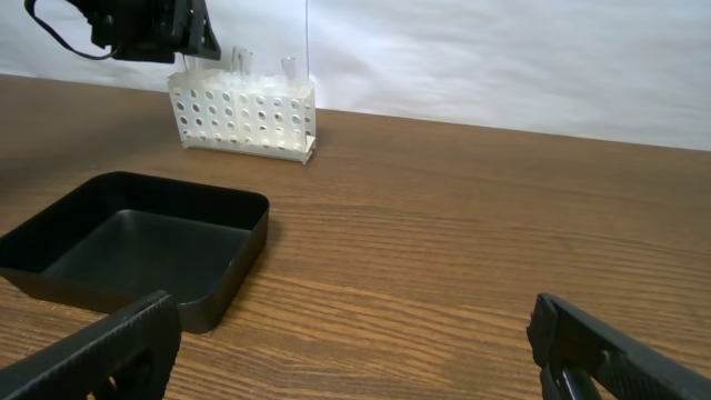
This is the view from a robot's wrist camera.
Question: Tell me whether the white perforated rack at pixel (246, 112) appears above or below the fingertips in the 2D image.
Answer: above

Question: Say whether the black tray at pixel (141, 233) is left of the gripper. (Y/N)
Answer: Y

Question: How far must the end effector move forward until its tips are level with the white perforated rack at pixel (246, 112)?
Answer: around 349 millimeters

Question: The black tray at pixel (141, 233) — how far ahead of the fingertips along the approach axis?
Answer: around 193 millimeters

